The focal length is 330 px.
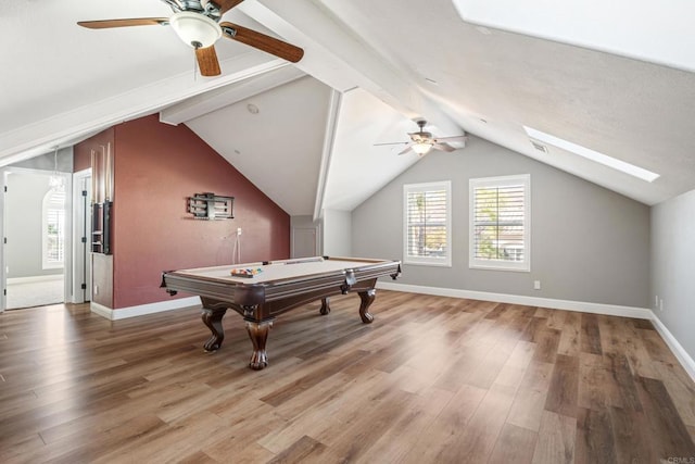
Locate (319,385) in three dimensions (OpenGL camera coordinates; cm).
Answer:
(-22, -120, -263)

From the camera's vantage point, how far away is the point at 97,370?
290 centimetres

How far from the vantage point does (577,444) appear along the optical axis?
6.23 ft

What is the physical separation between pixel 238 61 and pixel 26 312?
492 centimetres

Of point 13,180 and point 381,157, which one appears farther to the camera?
point 13,180

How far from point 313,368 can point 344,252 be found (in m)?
4.34

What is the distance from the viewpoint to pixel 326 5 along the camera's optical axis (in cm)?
235

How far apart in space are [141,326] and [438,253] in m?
4.84

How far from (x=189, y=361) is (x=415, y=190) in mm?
4888

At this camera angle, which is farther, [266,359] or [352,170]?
[352,170]

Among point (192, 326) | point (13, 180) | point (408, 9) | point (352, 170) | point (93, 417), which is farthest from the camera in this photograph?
point (13, 180)

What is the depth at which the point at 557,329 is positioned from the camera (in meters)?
4.09

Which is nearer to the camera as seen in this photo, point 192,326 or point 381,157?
point 192,326

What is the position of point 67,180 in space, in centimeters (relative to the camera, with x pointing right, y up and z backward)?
(-466, 85, -558)

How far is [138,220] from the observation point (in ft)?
15.8

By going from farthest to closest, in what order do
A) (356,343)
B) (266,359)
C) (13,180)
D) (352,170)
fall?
(13,180), (352,170), (356,343), (266,359)

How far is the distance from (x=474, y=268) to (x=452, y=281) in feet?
1.52

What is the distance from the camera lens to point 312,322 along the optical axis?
4.41m

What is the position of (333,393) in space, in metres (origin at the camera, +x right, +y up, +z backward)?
(-0.10, -1.20, -2.49)

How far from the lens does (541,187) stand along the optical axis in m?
5.29

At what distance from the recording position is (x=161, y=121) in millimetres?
5043

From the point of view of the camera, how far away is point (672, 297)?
11.2ft

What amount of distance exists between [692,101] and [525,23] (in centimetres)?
72
